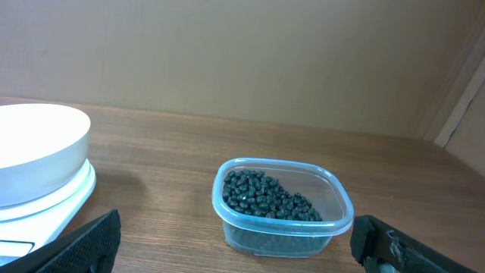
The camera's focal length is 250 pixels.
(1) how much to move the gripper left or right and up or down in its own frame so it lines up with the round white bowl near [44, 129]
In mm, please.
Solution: 289 millimeters to the left; 68 millimeters down
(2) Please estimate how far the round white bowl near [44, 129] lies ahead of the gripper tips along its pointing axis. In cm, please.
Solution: 25 centimeters
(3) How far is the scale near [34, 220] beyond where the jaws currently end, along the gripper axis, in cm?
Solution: 13 centimeters
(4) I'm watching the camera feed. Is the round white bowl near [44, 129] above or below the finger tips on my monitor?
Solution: above
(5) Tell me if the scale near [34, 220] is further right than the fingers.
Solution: no
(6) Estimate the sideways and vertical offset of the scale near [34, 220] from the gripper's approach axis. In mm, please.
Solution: 229 millimeters to the left; 126 millimeters down
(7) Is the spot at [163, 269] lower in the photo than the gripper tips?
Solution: yes
